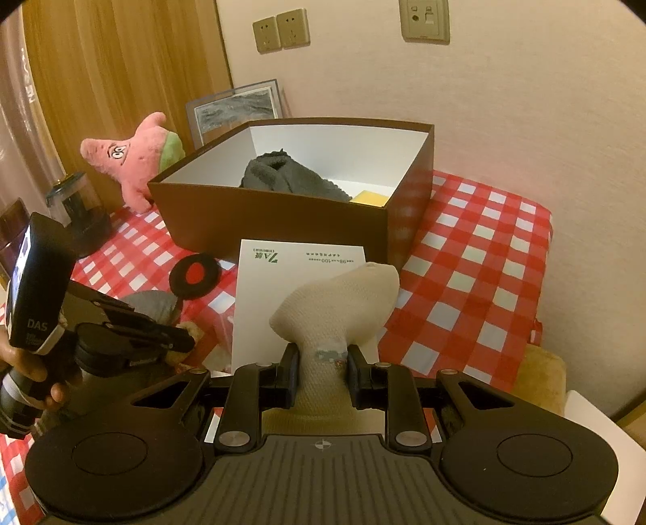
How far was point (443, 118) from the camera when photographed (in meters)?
0.438

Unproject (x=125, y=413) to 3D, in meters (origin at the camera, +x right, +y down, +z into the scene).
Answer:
(-0.049, 0.033, 0.057)

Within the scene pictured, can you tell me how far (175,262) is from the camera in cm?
41.0

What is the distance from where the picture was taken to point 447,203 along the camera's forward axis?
1.394 feet

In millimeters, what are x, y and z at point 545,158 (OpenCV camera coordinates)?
(354, -192, 356)

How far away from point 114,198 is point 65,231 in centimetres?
17.9

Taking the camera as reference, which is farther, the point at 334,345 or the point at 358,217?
the point at 358,217

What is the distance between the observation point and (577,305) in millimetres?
440

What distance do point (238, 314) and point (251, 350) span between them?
0.023 meters

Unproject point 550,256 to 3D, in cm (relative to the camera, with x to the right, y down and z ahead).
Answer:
(41.8, -4.3, 43.9)

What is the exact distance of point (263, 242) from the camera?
7.69 inches

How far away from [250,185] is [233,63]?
0.531m

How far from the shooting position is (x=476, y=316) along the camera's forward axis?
27.7 centimetres

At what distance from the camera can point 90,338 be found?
161 millimetres

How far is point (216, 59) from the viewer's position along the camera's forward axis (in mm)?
615

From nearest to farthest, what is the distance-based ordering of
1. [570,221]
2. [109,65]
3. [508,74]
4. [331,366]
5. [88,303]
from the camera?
[331,366] → [88,303] → [508,74] → [570,221] → [109,65]

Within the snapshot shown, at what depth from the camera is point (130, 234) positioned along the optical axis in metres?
0.499

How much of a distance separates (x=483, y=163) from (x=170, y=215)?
50.8 centimetres

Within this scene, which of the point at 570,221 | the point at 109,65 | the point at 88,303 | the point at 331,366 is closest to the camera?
the point at 331,366

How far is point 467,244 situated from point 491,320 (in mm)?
121

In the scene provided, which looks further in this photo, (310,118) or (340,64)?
(340,64)

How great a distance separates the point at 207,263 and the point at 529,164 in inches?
20.39

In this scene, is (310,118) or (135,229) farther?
(135,229)
